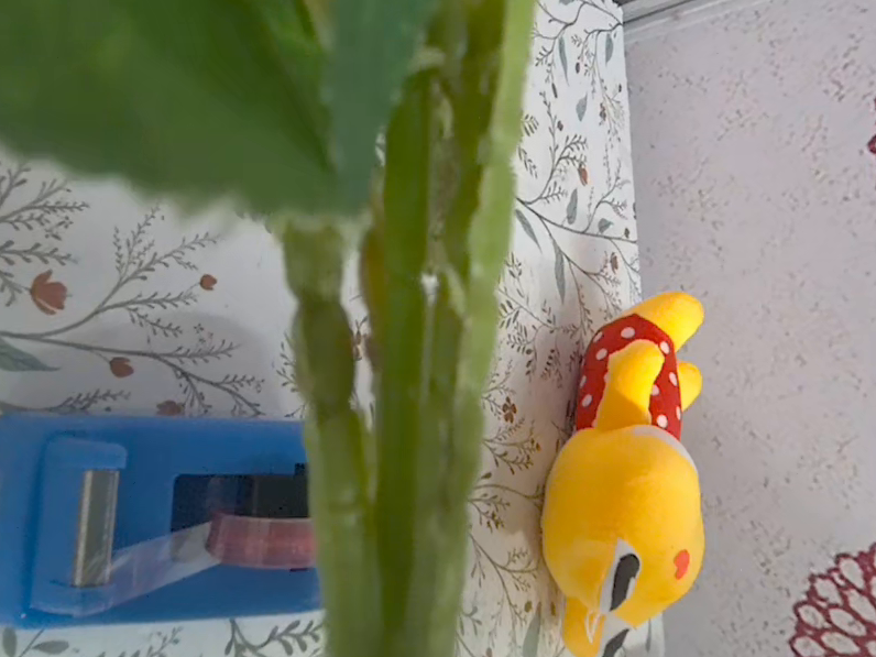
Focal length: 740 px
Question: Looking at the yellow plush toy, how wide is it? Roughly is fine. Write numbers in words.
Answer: eight centimetres

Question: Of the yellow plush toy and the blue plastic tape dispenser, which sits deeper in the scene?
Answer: the yellow plush toy

